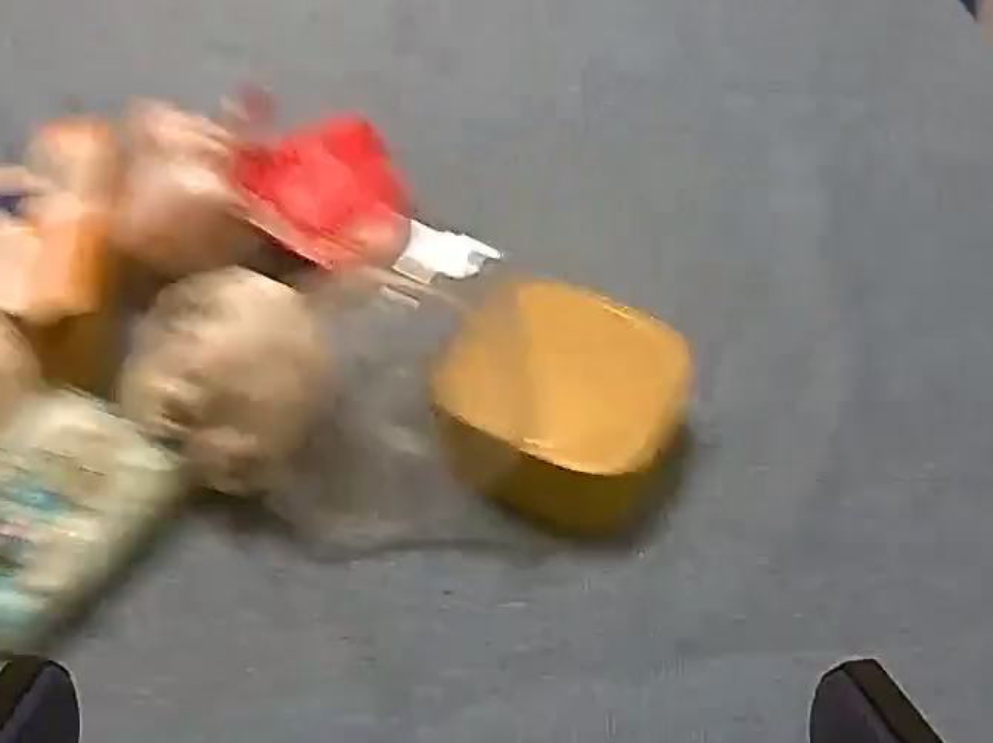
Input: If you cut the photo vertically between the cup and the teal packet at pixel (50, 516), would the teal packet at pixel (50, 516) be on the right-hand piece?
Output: no
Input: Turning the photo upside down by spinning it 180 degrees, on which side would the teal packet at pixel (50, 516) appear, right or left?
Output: right
